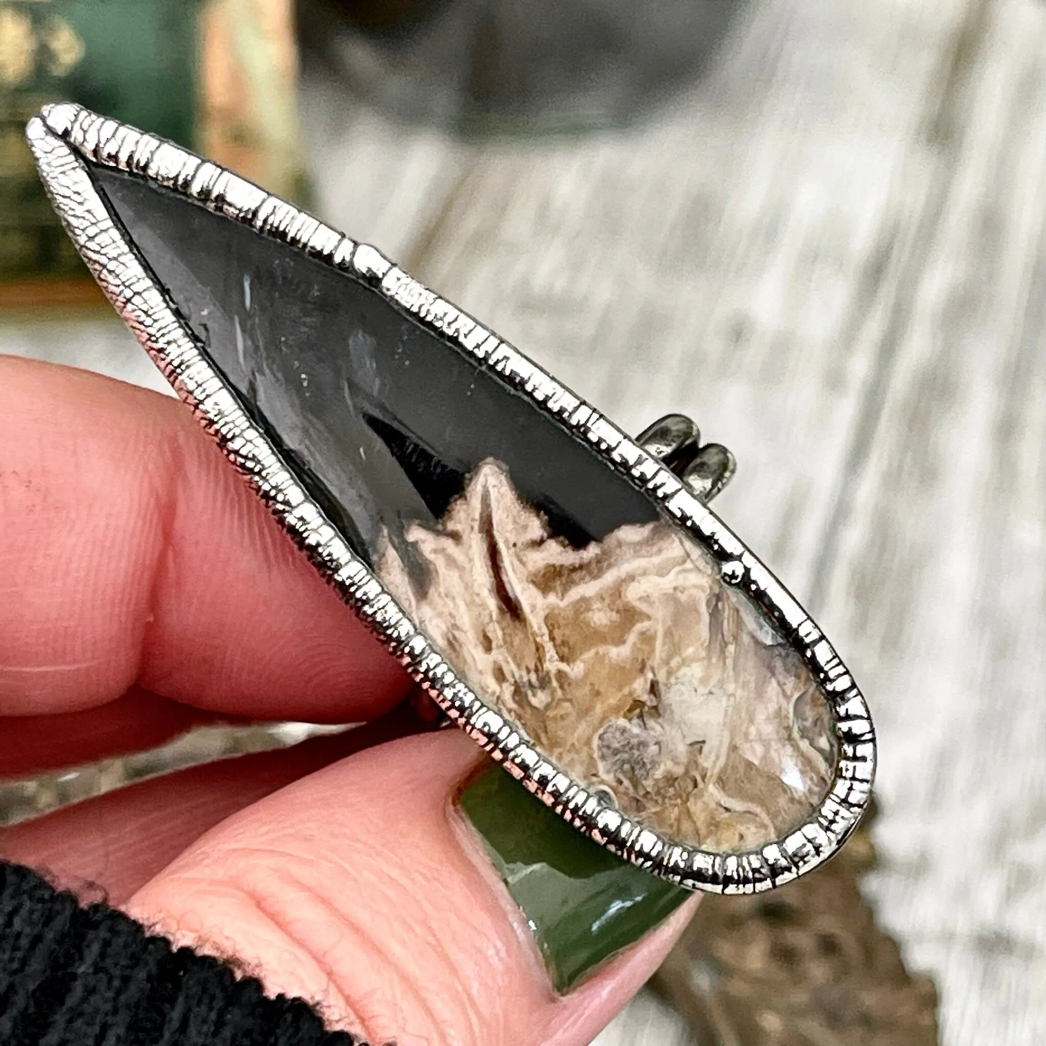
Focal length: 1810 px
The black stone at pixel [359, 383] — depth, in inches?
3.2 in.
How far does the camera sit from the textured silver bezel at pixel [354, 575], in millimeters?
80 mm.
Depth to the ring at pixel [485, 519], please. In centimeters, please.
8.1 cm.
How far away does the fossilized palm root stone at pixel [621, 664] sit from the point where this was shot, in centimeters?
8.1 cm.
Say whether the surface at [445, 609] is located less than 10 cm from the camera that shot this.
Yes.
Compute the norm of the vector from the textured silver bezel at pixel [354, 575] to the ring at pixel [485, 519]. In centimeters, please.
0.6 cm.
